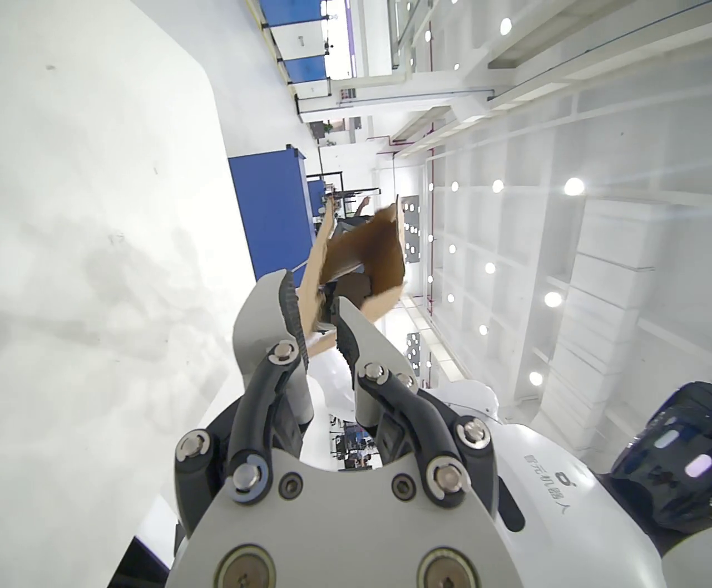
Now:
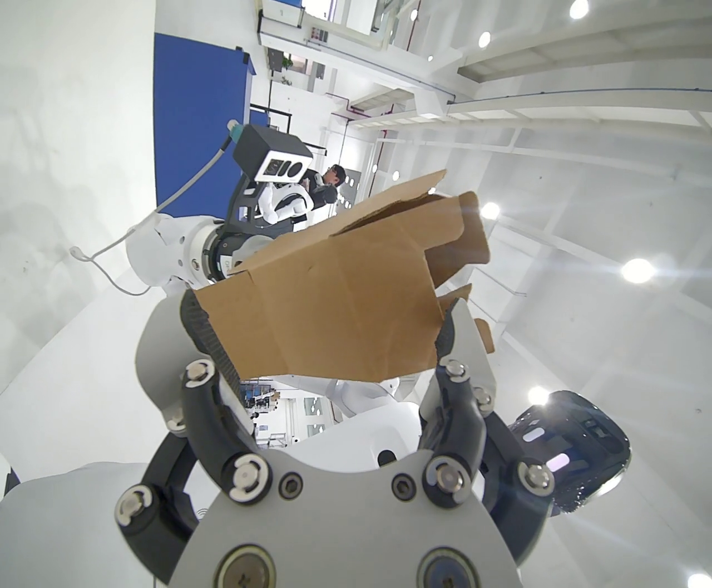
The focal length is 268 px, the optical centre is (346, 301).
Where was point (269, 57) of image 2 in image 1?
[312, 129]
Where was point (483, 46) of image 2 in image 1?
[506, 33]
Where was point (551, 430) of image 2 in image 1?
[690, 430]
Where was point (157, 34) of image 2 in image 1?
[230, 159]
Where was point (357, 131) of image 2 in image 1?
[405, 160]
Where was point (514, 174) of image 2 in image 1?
[589, 140]
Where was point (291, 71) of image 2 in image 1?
[333, 133]
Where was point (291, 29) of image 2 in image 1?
[324, 99]
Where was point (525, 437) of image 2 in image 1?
[657, 443]
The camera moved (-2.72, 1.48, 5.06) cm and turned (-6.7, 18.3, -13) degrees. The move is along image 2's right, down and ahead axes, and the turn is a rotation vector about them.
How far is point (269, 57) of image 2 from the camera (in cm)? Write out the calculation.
In image 1: (312, 129)
Lens distortion: too large to triangulate
Estimated depth ≈ 589.1 cm
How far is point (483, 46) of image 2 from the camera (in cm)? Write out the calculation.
In image 1: (506, 33)
Lens distortion: too large to triangulate
Estimated depth ≈ 438.9 cm
